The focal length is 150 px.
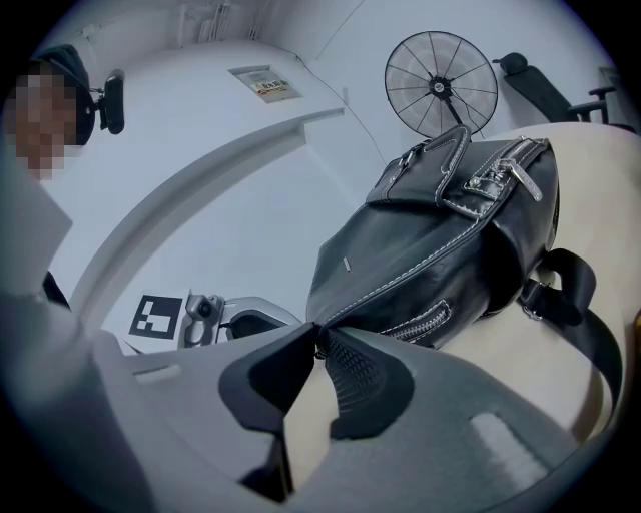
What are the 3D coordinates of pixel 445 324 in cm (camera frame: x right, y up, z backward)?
(10.4, -6.1, -9.9)

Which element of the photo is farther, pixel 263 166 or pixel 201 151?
pixel 263 166

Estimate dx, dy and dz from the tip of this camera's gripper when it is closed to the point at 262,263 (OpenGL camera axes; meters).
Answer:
(-0.316, -0.009, -0.687)

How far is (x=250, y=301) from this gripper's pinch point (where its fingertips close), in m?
0.108

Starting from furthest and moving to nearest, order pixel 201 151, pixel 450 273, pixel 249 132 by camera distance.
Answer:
pixel 249 132 > pixel 201 151 > pixel 450 273

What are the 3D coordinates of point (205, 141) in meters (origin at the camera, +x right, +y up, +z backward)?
(-0.585, 0.555, -0.547)

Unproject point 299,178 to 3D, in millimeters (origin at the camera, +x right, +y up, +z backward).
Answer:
(-151, 504, -979)

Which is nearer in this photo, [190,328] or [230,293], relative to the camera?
[190,328]

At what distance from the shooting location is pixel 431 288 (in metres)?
0.095

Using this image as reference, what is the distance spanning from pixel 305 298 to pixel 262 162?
90.3cm

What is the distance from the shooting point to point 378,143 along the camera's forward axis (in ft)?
3.942

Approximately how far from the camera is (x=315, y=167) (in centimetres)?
106.1

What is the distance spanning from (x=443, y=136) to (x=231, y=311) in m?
0.300

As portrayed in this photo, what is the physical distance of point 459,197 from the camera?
0.076 metres

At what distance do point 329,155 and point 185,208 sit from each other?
1.051 meters

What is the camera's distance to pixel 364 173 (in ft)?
4.010

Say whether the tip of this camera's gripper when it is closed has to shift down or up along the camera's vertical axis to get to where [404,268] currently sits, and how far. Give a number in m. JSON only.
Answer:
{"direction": "up", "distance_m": 0.041}

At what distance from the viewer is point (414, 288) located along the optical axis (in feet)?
0.317

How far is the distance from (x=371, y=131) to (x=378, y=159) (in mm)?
278

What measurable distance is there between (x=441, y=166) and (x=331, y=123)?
1.459 metres

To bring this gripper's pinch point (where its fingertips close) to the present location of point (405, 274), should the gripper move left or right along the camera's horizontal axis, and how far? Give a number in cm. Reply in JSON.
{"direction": "right", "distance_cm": 6.5}

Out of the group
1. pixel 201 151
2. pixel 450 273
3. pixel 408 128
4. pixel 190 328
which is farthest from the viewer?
pixel 408 128

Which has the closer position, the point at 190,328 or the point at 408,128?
the point at 190,328

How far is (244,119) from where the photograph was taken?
0.660m

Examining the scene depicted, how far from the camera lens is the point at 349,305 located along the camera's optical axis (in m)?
0.103

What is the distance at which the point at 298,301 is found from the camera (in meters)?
0.873

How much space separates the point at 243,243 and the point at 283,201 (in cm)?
35.7
